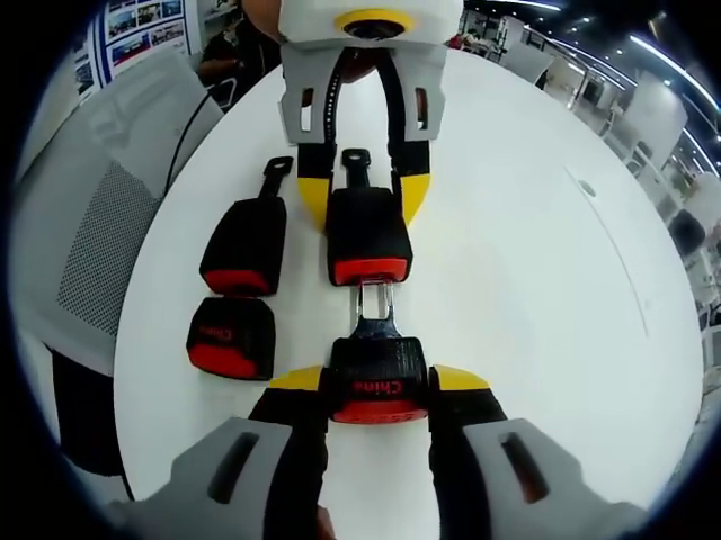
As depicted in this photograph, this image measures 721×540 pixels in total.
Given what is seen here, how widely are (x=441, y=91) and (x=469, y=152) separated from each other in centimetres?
18.4

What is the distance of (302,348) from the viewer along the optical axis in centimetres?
13.8

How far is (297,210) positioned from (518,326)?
0.659 feet

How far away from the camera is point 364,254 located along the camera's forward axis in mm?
136

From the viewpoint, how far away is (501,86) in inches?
18.81

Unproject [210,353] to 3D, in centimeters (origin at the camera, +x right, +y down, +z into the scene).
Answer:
(-8.6, 4.6, 10.5)

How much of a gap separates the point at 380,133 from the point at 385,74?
17.0 centimetres

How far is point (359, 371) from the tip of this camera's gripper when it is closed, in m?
0.021

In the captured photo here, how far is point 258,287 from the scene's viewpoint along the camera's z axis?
138 millimetres

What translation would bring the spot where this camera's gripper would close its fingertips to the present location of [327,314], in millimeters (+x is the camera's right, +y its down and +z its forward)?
(-29, -33, 25)

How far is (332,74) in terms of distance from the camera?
0.100 m

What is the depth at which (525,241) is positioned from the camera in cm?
19.3

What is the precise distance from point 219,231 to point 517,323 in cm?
22.5

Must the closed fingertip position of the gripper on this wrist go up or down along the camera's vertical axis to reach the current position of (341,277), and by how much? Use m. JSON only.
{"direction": "up", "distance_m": 0.058}

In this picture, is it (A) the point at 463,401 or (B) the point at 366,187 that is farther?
(B) the point at 366,187

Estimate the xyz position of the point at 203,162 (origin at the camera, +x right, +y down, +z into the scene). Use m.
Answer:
(-0.216, -0.142, 0.238)

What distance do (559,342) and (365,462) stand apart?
17.1 centimetres

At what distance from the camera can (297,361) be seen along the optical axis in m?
0.134

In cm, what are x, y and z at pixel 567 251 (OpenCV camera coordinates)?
(21.9, -2.1, 19.3)

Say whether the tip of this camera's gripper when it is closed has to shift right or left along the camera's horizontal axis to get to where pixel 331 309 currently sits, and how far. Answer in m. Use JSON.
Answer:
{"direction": "left", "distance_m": 0.027}

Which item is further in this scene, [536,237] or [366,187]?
[536,237]

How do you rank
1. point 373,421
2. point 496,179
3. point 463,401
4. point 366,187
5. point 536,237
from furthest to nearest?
1. point 496,179
2. point 536,237
3. point 366,187
4. point 373,421
5. point 463,401

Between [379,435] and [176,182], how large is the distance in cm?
34.3

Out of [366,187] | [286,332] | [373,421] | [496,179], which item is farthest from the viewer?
[496,179]

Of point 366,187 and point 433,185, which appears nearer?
point 366,187

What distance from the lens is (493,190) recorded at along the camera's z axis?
22.7cm

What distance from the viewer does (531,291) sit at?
166 millimetres
